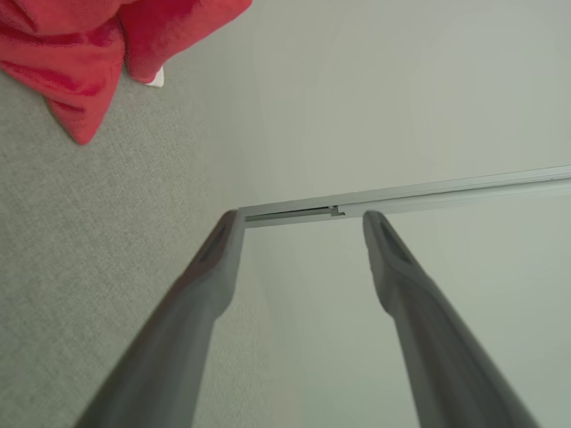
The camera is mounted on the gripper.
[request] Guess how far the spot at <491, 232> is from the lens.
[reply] 26.1 inches
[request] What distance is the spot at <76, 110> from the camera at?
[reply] 6.8 inches
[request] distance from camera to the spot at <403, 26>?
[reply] 21.4 inches
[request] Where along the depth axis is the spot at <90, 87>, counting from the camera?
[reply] 7.1 inches
